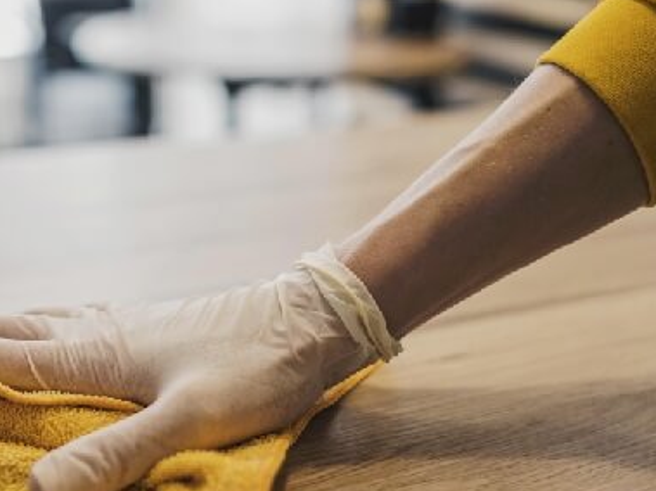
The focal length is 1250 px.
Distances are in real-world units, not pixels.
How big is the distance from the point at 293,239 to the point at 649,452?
433 mm

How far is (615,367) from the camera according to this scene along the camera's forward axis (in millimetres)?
887

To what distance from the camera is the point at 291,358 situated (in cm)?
75

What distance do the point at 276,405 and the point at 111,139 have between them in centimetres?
375

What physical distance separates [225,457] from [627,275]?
1.66 ft

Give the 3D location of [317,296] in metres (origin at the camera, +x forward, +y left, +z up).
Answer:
(0.77, 0.01, -0.03)

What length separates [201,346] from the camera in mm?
752

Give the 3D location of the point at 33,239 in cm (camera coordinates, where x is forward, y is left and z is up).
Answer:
(110, 26, 1)

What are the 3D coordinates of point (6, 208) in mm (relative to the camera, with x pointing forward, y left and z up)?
(1201, 313, 36)

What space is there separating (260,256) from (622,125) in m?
0.39

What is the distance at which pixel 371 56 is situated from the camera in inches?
136

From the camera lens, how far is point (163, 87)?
5.67 meters

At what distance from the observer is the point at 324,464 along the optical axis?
730mm

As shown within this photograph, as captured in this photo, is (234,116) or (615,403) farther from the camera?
(234,116)

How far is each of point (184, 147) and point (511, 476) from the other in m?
0.80

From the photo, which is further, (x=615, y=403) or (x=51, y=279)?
(x=51, y=279)

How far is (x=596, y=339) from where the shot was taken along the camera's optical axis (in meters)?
0.94

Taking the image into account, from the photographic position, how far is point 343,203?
1.23m

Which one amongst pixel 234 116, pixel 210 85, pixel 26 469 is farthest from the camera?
pixel 210 85

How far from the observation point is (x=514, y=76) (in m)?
4.13

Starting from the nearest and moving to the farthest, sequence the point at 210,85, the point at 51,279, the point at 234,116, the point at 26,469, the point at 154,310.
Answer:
the point at 26,469 < the point at 154,310 < the point at 51,279 < the point at 234,116 < the point at 210,85

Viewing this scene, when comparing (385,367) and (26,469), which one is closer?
(26,469)

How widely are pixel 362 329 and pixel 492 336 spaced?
197 mm
